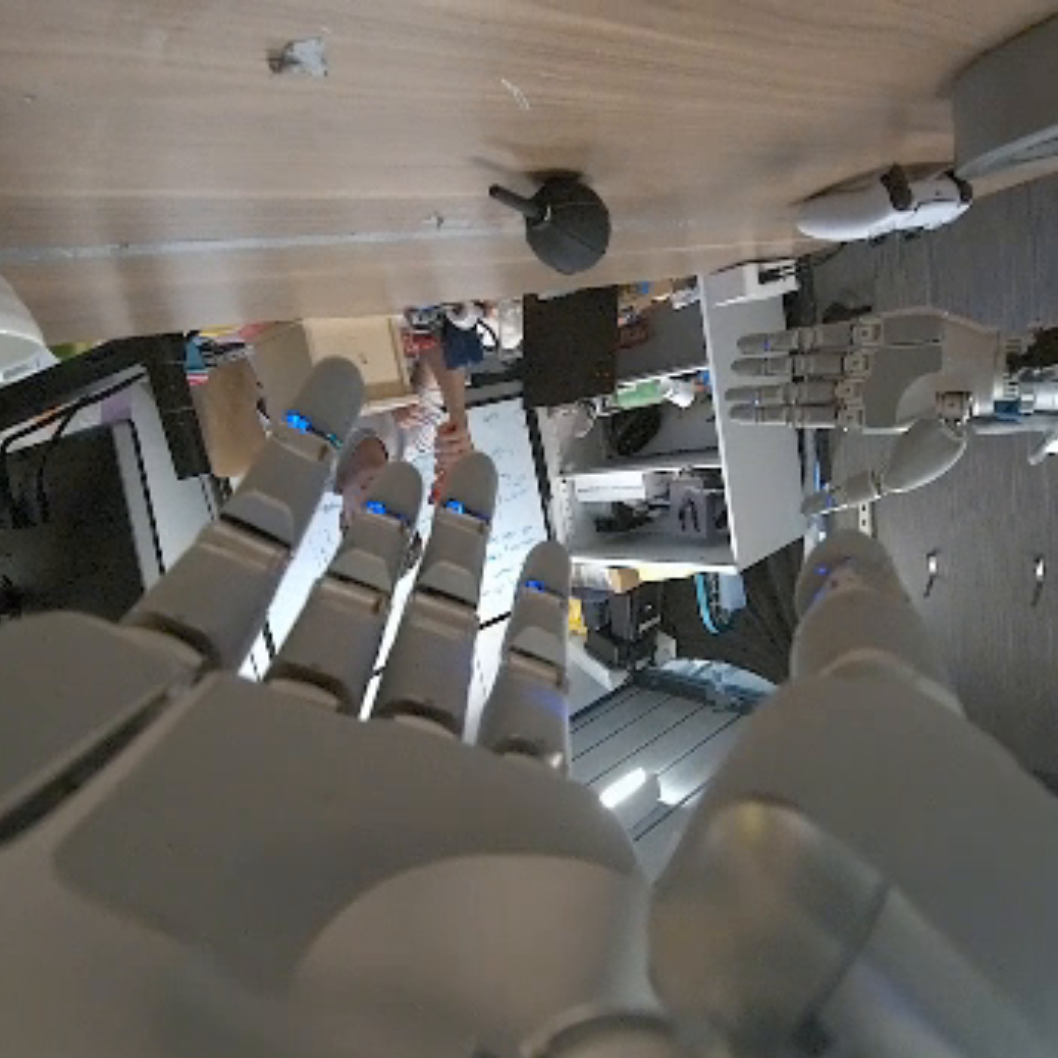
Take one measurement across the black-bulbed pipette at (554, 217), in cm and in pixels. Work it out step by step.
Physical span: about 5.2 cm
Opposite edges: (526, 239), (592, 189)
Apparent span = sqrt((592 - 526)^2 + (239 - 189)^2) = 83 px
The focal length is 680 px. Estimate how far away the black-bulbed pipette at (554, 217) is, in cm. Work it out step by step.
Distance from the camera = focal length * physical span / apparent span = 680 * 5.2 / 83 = 42.6 cm
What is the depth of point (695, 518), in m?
2.597
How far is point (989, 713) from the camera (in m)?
2.329
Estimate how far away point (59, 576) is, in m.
0.871
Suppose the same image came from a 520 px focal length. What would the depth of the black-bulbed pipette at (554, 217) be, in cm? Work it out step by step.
Distance from the camera = focal length * physical span / apparent span = 520 * 5.2 / 83 = 32.6 cm
